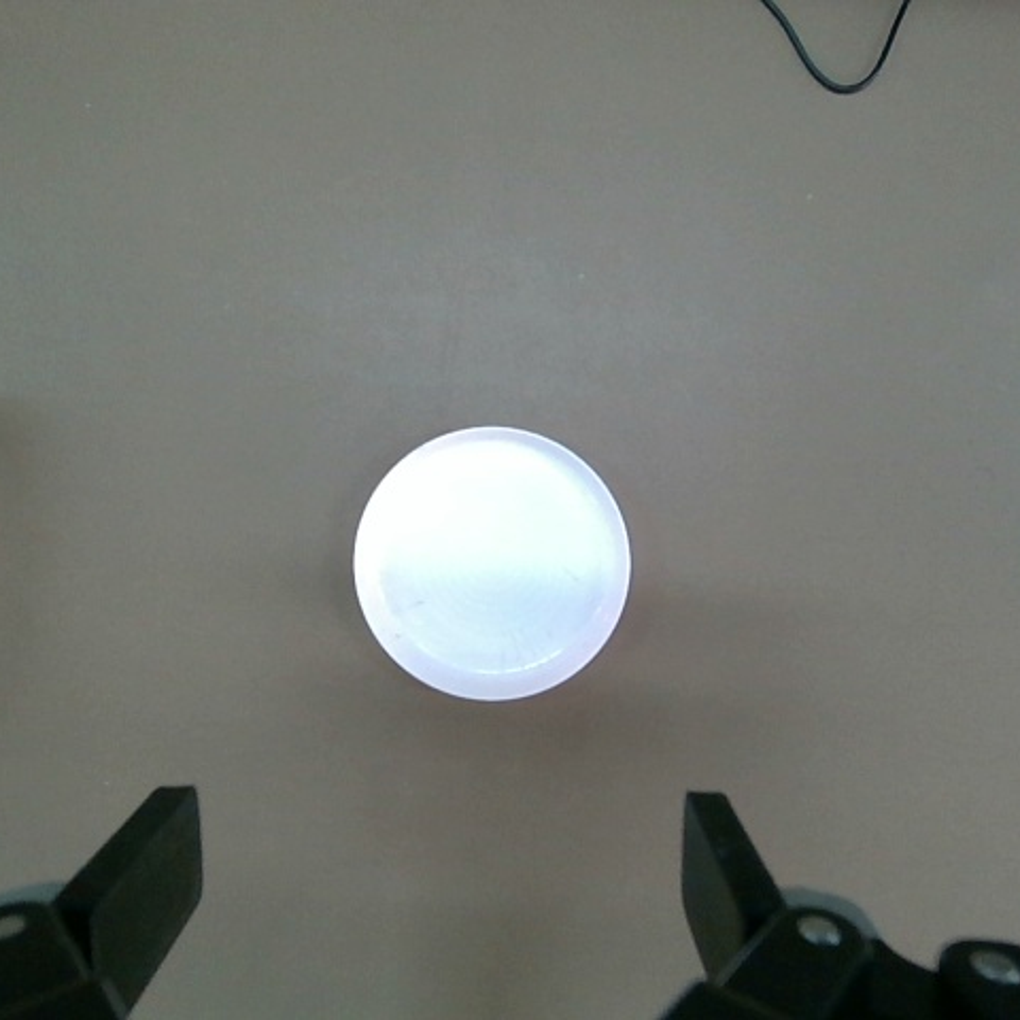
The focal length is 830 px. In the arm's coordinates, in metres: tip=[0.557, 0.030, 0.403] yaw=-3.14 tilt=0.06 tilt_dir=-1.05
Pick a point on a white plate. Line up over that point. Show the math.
White plate: pixel (491, 557)
Spot straight below the gripper: (501, 563)
Offset right in the picture ≈ -0.006 m
Offset up in the picture ≈ 0.004 m
Picture right, in the arm's axes = (cos(yaw), sin(yaw)) = (cos(-3.14), sin(-3.14)) = (-1.000, -0.002)
Picture up, in the arm's axes = (-sin(yaw), cos(yaw)) = (0.002, -1.000)
Move = offset right × picture right + offset up × picture up = -0.006 × (-1.000, -0.002) + 0.004 × (0.002, -1.000) = (0.006, -0.004) m
Target = tip + move = (0.557, 0.030) + (0.006, -0.004) = (0.563, 0.026) m
Length of the move = √(0.006² + (-0.004)²) = 0.007 m
Lined up to begin with (within 0.02 m)? 0.007 < 0.02, so yes
